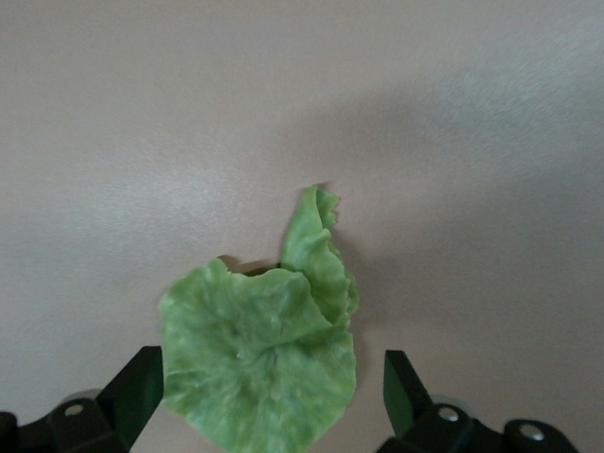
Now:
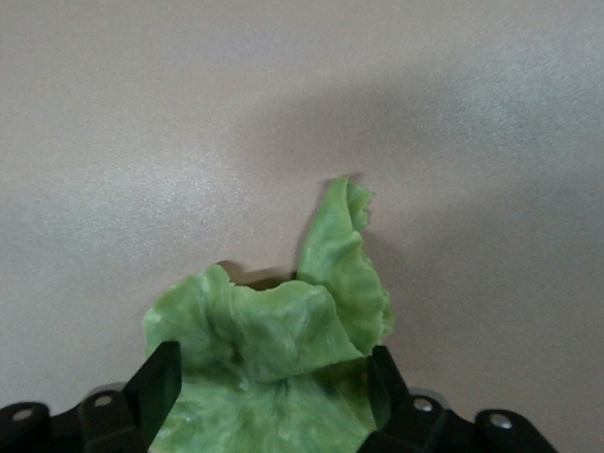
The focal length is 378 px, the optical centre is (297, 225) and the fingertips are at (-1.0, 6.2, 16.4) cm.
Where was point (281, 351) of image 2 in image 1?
[269, 324]
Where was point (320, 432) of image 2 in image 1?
[304, 393]
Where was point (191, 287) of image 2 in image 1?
[196, 277]
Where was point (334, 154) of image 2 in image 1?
[307, 168]
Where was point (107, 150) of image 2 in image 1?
[128, 169]
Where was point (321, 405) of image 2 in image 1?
[302, 366]
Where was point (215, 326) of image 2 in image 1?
[217, 307]
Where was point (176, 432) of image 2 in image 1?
[187, 396]
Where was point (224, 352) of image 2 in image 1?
[224, 328]
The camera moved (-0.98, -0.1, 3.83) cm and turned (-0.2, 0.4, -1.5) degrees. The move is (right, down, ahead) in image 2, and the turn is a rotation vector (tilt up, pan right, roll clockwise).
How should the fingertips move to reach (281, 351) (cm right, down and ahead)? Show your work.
In image 1: (269, 324)
Lens distortion: small
Corrected for the turn = (269, 324) rotated by (0.2, -0.4, 1.5) degrees = (264, 322)
Shift in y = 322 - 351 = -29 px
Pixels from centre = 322 - 225 = 97 px
Depth = (focal length × move down - pixels from centre × move ahead) / shift = (378 × (-0.1) - 97 × 3.83) / (-29) = (-37.8 - 371.51) / (-29) = -409.31 / (-29) = 14.1 cm
Right of the camera = (x - centre x) × depth / focal length = (281 - 297) × 14.1 / 378 = -0.6 cm
Down from the camera = (y - centre y) × depth / focal length = (351 - 225) × 14.1 / 378 = 4.7 cm
Offset = (right, down, depth) - fingertips = (-0.6, 4.7, 14.1) - (-1.0, 6.2, 16.4) = (0.4, -1.5, -2.3) cm
Between the fingers? maybe
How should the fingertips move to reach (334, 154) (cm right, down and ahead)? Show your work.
In image 1: (307, 168)
Lens distortion: small
Corrected for the turn = (307, 168) rotated by (0.2, -0.4, 1.5) degrees = (306, 167)
Shift in x = 306 - 334 = -28 px
Pixels from centre = 306 - 297 = 9 px
Depth = (focal length × move right - pixels from centre × move ahead) / shift = (378 × (-0.98) - 9 × 3.83) / (-28) = (-370.44 - 34.47) / (-28) = -404.91 / (-28) = 14.5 cm
Right of the camera = (x - centre x) × depth / focal length = (334 - 297) × 14.5 / 378 = 1.4 cm
Down from the camera = (y - centre y) × depth / focal length = (154 - 225) × 14.5 / 378 = -2.7 cm
Offset = (right, down, depth) - fingertips = (1.4, -2.7, 14.5) - (-1.0, 6.2, 16.4) = (2.4, -8.9, -1.9) cm
Between the fingers? no
